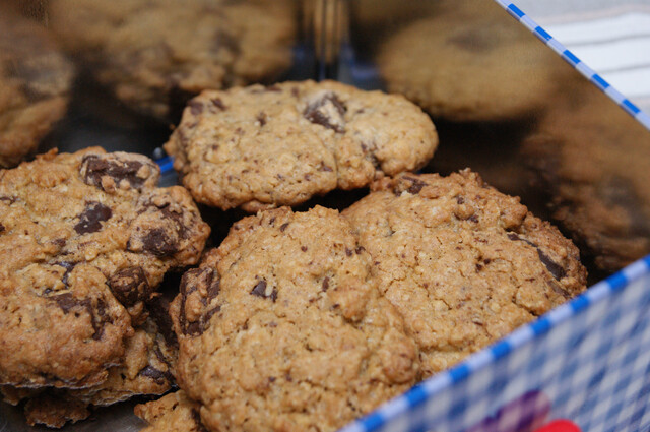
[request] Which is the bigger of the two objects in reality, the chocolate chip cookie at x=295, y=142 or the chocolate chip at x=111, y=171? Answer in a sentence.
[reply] In the comparison of the chocolate chip cookie at x=295, y=142 and the chocolate chip at x=111, y=171, the larger is the chocolate chip cookie.
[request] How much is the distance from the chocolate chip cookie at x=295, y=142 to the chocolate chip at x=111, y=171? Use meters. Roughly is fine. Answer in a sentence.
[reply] The chocolate chip cookie at x=295, y=142 and the chocolate chip at x=111, y=171 are 0.05m apart.
